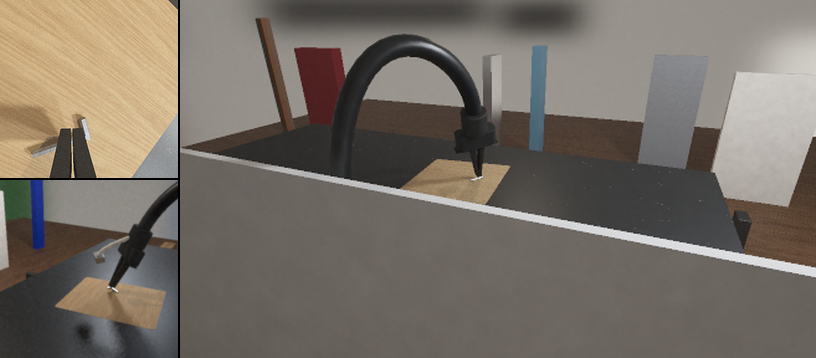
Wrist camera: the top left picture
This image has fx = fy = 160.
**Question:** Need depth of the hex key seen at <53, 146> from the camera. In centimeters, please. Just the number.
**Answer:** 12.6

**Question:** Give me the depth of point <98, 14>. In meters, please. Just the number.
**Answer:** 0.122

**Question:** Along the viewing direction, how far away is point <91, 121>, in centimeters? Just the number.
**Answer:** 13.5

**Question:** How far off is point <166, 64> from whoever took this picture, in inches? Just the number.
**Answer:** 5.7

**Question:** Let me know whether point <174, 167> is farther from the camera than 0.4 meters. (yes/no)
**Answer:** No.

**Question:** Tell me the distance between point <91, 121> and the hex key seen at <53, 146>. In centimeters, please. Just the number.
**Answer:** 3.6

